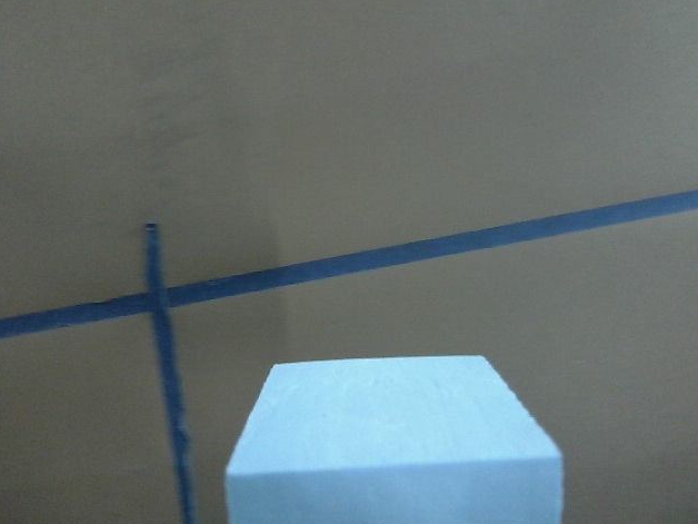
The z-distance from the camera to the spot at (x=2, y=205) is 266 millimetres.
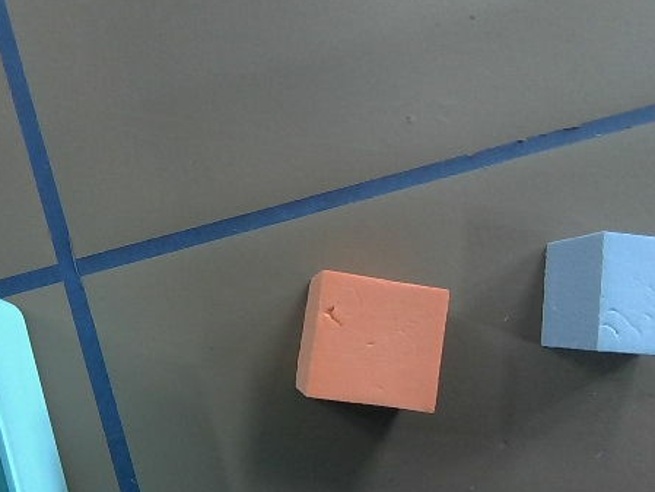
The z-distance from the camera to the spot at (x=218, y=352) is 366 millimetres.
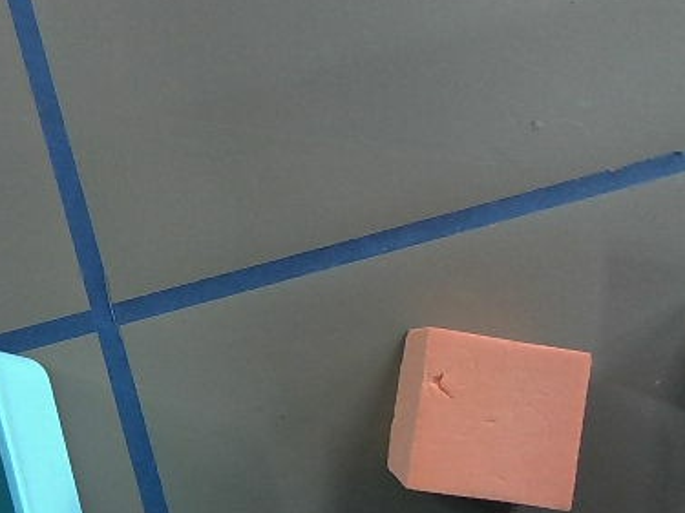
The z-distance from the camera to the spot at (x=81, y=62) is 371 millimetres.
